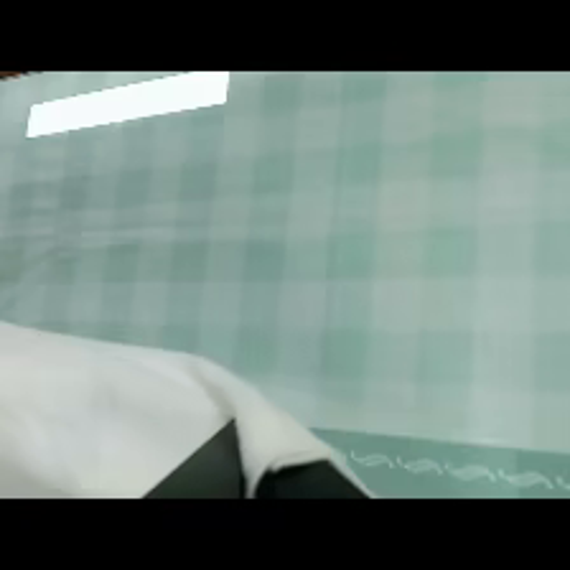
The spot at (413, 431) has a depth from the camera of 43.9 cm.
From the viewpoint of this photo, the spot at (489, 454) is 41.3 cm away.
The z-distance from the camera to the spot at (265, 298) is 51.8 cm.
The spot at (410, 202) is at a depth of 47.8 cm.
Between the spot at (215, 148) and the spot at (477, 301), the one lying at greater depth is the spot at (215, 148).
